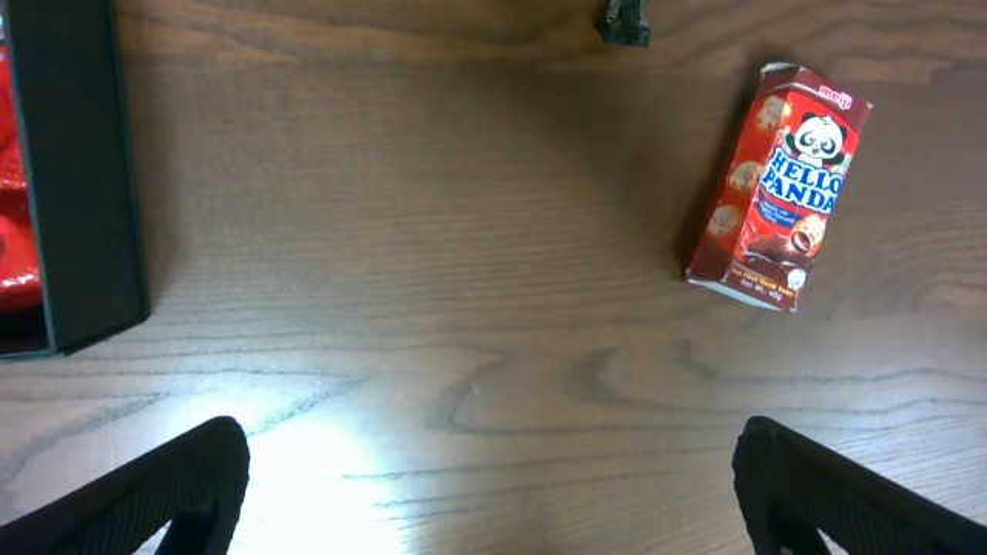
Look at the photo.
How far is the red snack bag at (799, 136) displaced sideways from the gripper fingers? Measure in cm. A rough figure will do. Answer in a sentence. To line the gripper up with the red snack bag at (799, 136), it needs to move 19 cm right.
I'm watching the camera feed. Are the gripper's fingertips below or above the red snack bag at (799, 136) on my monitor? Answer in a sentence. The gripper's fingertips appear below the red snack bag at (799, 136) in the picture.
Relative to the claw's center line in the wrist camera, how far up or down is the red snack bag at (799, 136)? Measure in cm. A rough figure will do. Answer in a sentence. Relative to where the jaws point in the wrist view, the red snack bag at (799, 136) is 2 cm up.
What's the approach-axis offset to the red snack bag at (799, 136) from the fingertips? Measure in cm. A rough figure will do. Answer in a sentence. To be level with the red snack bag at (799, 136), the gripper must still advance 24 cm.
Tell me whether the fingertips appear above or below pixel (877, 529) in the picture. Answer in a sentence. The fingertips appear above pixel (877, 529) in the picture.
